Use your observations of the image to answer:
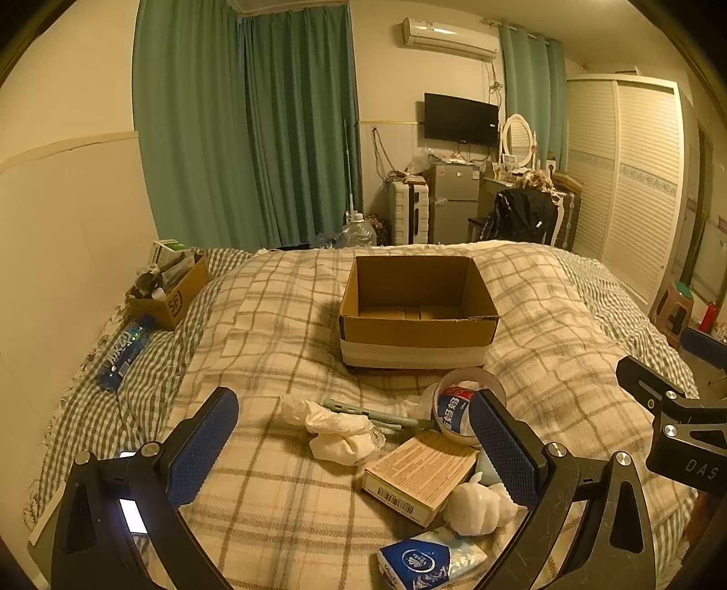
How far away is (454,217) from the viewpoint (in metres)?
2.034

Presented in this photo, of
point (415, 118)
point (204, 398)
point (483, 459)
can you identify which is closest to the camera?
point (483, 459)

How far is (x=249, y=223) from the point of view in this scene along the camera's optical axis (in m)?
1.987

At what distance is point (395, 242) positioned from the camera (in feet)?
7.017

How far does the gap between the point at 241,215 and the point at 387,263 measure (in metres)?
1.684

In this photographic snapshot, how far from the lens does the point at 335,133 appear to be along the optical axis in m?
2.023

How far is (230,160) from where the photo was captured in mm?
1560

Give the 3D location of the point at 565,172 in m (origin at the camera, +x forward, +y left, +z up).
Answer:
(2.020, -2.229, 1.444)

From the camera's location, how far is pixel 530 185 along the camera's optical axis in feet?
4.307

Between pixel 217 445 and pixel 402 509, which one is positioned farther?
pixel 402 509

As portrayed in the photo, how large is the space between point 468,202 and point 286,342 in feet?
6.849

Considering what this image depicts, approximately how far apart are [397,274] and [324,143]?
2113 mm

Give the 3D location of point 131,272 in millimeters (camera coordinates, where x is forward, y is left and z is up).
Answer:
(655, 681, 118)

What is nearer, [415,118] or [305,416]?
[305,416]

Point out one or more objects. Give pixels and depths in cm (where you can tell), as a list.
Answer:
- blue tissue pack [432,561]
- tape roll [459,409]: 26.1 cm
- crumpled white cloth [339,431]: 22.3 cm
- white figurine [477,506]: 15.4 cm
- flat tan carton [420,474]: 20.4 cm
- small cardboard box [171,291]: 55.5 cm

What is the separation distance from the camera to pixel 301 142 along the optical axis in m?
2.037

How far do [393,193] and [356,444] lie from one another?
206.5 centimetres

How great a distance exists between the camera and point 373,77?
1.732 metres
